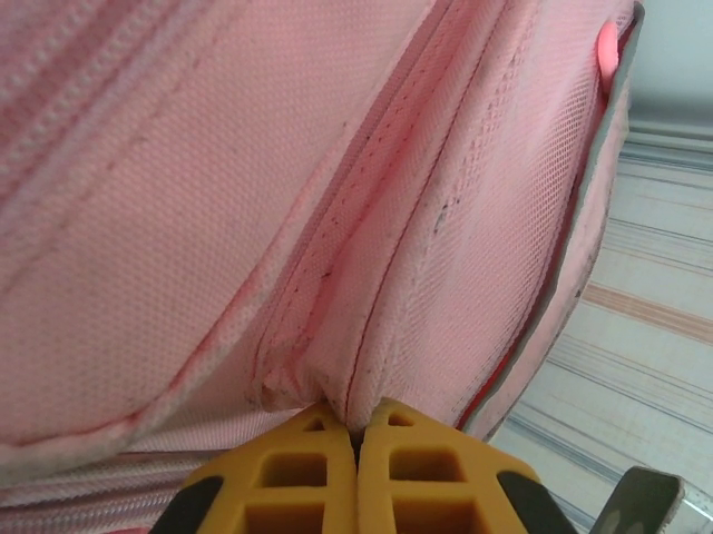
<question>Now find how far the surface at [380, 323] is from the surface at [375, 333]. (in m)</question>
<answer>0.002 m</answer>
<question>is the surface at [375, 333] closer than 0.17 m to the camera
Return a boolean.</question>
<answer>True</answer>
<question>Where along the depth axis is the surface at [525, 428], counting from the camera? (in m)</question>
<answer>0.647 m</answer>
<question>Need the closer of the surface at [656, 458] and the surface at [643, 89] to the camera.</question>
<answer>The surface at [656, 458]</answer>
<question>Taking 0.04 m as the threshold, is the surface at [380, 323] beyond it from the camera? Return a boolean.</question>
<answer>True</answer>
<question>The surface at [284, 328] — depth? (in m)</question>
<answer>0.092 m</answer>
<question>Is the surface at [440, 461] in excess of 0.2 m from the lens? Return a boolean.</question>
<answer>False</answer>
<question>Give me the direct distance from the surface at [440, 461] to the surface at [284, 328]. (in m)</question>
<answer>0.040 m</answer>
